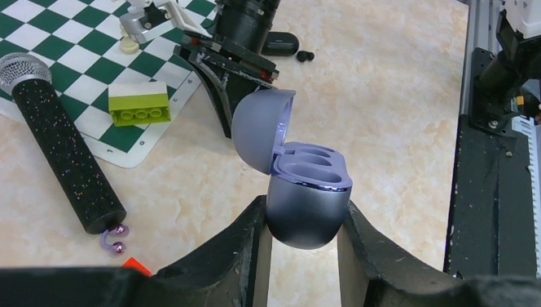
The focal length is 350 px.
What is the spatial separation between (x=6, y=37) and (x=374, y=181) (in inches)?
20.04

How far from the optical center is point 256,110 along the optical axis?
13.3 centimetres

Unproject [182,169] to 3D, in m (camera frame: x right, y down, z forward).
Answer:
(-0.102, 0.019, 0.420)

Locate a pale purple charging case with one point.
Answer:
[306,205]

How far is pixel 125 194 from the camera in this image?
395mm

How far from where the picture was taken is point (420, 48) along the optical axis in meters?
0.61

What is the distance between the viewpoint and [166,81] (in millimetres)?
484

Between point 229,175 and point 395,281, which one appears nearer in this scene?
point 395,281

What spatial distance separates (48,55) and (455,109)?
0.59 m

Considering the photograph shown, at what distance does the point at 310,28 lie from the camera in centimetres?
59.1

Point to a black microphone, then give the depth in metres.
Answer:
[66, 154], 0.372 metres

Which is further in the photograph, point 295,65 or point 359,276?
point 295,65

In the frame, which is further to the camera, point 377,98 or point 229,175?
point 377,98

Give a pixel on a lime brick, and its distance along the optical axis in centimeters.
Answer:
(139,102), 42.2 centimeters

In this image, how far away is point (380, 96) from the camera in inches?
20.86

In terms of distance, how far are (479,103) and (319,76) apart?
0.26 metres

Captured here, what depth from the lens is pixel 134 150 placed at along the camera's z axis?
0.42 metres

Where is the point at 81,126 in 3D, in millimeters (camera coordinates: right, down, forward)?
(-219, -31, 430)

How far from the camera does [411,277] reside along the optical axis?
6.9 centimetres

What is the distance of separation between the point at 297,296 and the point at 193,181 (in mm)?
173
